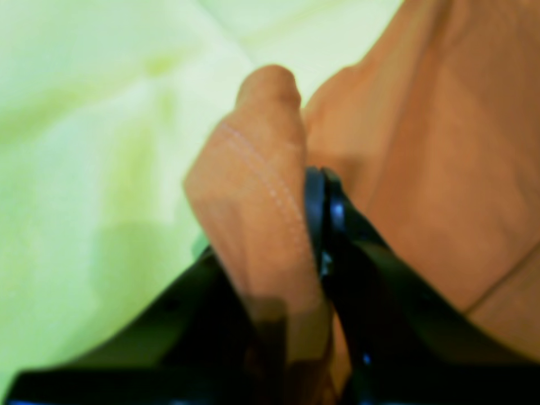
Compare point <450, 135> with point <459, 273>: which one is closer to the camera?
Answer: Point <459, 273>
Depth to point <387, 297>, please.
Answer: About 6.6cm
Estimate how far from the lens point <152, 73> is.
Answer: About 17.8cm
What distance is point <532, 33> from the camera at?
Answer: About 24.3cm
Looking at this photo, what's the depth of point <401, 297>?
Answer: About 6.3cm
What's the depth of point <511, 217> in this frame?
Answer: About 18.5cm
